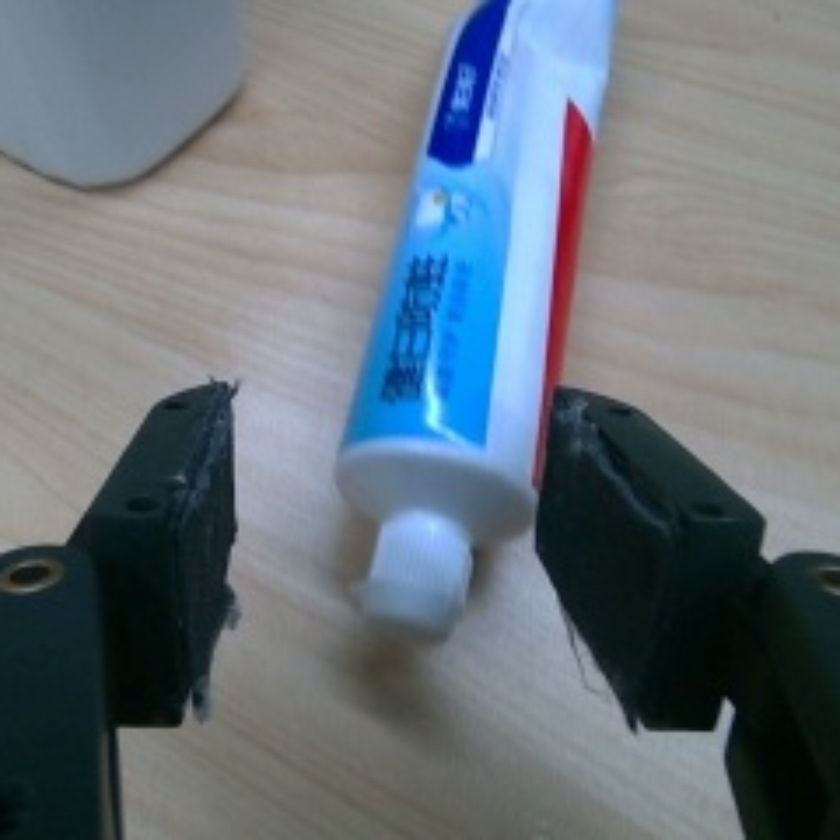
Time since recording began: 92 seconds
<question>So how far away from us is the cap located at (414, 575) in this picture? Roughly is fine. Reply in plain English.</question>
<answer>Roughly 12 cm from the viewpoint.</answer>
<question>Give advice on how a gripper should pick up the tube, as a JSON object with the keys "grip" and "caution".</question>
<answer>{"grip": "Close the jaws gently on both sides of the tube's body", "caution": "Avoid squeezing hard, as the soft tube could deform or leak"}</answer>
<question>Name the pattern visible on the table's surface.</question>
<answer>Light wood grain</answer>
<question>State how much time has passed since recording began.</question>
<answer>92 seconds have passed since recording began.</answer>
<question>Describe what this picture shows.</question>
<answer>A blue, white and red tube with a white cap lies on a light wooden surface between two black gripper jaws, with part of a pale object at the upper left.</answer>
